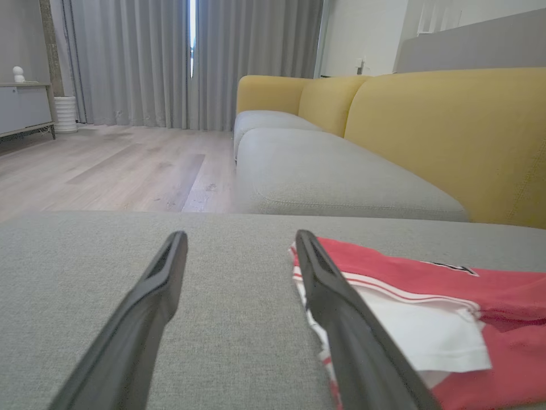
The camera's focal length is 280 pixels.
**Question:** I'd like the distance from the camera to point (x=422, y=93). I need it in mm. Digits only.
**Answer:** 1042

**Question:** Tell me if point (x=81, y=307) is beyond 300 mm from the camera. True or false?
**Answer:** False.

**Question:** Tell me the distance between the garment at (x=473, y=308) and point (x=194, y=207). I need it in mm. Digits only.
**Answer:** 1224

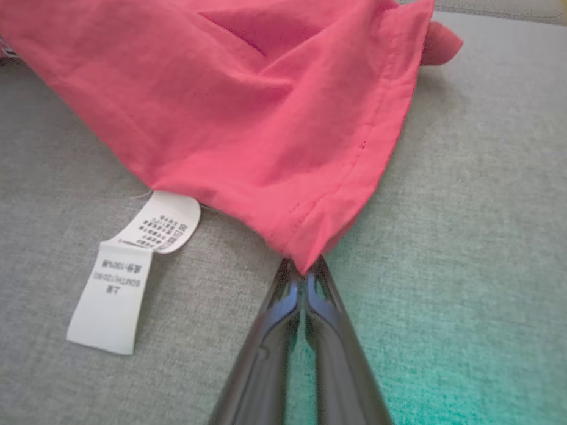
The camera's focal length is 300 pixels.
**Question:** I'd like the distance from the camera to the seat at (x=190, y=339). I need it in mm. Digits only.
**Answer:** 93

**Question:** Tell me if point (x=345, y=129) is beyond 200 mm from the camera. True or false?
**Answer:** False.

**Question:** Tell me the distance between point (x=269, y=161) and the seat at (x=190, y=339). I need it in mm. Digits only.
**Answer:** 72

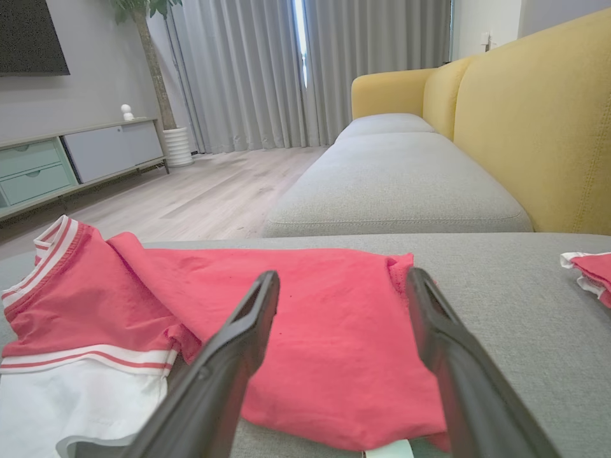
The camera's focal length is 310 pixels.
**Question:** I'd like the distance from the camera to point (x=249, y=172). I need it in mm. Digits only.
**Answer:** 2780

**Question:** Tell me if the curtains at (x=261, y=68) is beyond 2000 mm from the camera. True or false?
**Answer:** True.

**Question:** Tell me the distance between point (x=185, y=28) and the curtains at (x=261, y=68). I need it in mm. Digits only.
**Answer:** 923

